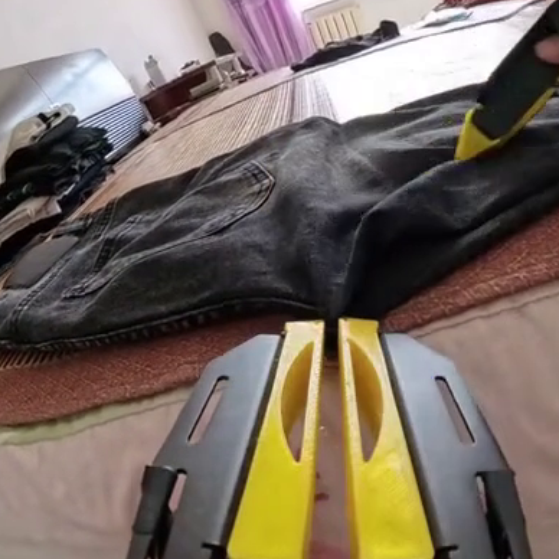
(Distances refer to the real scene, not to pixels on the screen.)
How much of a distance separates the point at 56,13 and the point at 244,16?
3.13m

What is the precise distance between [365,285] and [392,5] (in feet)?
20.19

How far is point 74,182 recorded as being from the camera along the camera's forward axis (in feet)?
4.13

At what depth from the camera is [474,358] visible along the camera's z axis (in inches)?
9.32

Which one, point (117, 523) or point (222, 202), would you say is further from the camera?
point (222, 202)

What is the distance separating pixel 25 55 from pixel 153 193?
8.168ft

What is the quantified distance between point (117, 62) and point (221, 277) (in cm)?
364.0

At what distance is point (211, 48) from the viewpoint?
5.25 m

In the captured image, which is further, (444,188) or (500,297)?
(444,188)

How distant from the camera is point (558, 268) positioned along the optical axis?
236mm

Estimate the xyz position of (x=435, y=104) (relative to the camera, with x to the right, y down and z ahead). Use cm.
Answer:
(22.1, -25.9, 53.9)

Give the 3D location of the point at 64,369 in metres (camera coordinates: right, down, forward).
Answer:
(-0.242, 0.094, 0.414)

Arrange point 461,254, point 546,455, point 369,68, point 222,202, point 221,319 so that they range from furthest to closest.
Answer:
1. point 369,68
2. point 222,202
3. point 221,319
4. point 461,254
5. point 546,455

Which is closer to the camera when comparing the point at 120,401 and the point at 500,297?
the point at 500,297

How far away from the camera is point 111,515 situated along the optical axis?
12.41 inches

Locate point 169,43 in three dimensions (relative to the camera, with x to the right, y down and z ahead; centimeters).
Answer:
(-127.2, -265.1, 414.1)

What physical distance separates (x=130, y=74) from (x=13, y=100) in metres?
1.61

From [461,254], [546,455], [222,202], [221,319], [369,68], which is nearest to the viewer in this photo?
[546,455]

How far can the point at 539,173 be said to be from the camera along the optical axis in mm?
292

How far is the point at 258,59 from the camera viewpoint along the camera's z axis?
528.8 centimetres

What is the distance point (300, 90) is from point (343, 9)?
16.127ft

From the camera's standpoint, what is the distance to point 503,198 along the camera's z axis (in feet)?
0.95

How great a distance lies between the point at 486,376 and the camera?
0.754 feet
